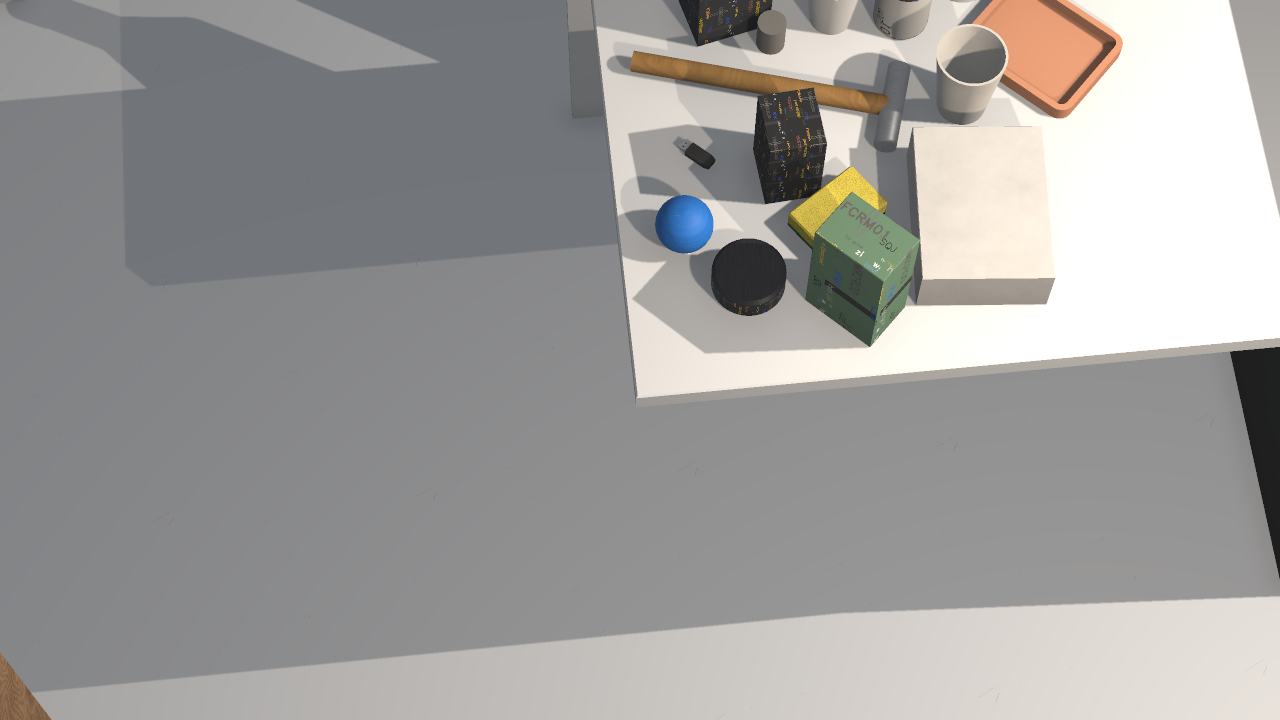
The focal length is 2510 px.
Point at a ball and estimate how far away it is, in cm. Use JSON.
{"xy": [684, 224], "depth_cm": 282.8}
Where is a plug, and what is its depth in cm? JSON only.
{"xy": [697, 154], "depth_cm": 292.5}
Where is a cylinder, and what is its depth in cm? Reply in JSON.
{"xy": [771, 32], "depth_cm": 295.3}
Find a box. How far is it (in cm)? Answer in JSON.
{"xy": [789, 145], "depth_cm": 279.9}
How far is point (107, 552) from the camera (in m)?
3.733
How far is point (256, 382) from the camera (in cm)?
384.6
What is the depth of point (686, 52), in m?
2.993
